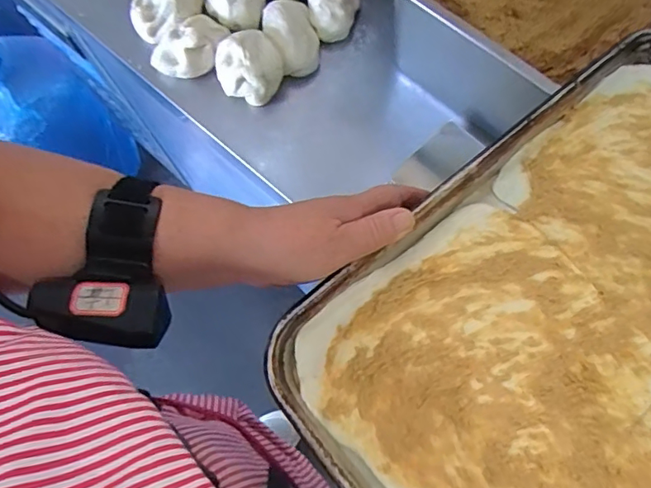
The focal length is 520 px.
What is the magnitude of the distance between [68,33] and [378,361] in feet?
2.345

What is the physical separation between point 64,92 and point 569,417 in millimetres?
1083

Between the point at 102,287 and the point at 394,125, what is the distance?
411 millimetres

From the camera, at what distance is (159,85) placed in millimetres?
632

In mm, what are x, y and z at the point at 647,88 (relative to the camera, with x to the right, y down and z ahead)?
(254, -123, 385)

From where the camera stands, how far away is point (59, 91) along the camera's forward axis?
107.3cm

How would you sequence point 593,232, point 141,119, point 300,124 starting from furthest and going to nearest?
point 141,119
point 300,124
point 593,232

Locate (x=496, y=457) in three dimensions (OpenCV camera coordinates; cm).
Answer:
(10.5, 13.0, 31.2)

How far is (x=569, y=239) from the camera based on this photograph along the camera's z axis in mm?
349

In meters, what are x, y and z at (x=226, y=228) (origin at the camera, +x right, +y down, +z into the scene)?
(-0.057, -0.010, 0.316)

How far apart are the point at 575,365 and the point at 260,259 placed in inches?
8.31

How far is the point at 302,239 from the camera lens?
1.037 ft

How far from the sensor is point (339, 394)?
33.7 centimetres

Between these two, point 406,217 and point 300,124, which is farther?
point 300,124

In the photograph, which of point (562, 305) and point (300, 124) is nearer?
point (562, 305)

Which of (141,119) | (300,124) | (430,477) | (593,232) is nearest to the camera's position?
(430,477)

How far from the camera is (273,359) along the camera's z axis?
32.1cm

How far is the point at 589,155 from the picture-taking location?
370 mm

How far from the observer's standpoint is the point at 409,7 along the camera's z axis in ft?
1.772

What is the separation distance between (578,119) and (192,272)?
0.304m

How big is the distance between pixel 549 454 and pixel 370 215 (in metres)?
0.184

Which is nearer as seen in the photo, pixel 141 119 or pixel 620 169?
pixel 620 169

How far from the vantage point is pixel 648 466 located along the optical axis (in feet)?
0.999
